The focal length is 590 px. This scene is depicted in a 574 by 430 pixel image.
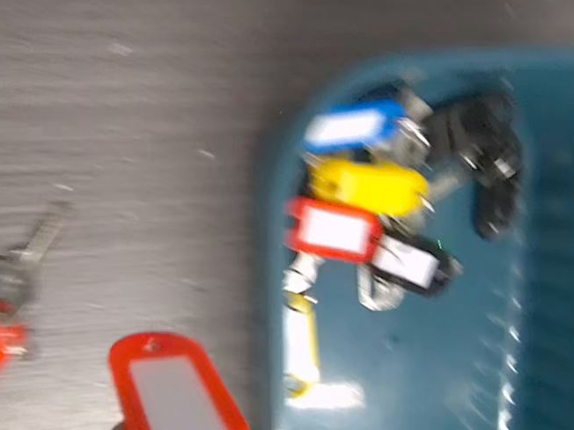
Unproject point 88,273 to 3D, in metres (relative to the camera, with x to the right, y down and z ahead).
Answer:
(-0.084, 0.023, 0.238)

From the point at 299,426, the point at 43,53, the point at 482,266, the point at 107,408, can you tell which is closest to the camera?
the point at 43,53

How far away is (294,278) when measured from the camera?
0.864ft

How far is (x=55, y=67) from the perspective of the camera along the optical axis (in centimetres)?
22.2

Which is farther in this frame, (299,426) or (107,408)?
(299,426)

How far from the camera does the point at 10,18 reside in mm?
213

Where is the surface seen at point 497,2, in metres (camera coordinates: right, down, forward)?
(0.092, -0.091, 0.292)

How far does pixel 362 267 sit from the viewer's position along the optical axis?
11.07 inches

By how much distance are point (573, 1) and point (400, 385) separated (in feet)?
0.622

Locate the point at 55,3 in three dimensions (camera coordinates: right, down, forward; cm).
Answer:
(-9.1, -7.8, 21.9)

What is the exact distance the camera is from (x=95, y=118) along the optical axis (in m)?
0.230

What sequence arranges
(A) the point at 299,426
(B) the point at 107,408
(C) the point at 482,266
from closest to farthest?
(B) the point at 107,408 < (A) the point at 299,426 < (C) the point at 482,266

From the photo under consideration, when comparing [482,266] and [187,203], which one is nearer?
[187,203]

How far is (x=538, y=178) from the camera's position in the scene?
30.4cm

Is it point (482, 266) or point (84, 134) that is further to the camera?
point (482, 266)

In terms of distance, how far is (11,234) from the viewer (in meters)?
0.224

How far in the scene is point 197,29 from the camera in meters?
0.242

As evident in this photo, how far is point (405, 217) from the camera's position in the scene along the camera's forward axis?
0.928 ft

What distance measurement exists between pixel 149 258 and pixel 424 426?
0.163 meters

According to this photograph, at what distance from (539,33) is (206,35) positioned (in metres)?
0.161

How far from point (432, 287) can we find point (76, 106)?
180 mm

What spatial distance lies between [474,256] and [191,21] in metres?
0.172
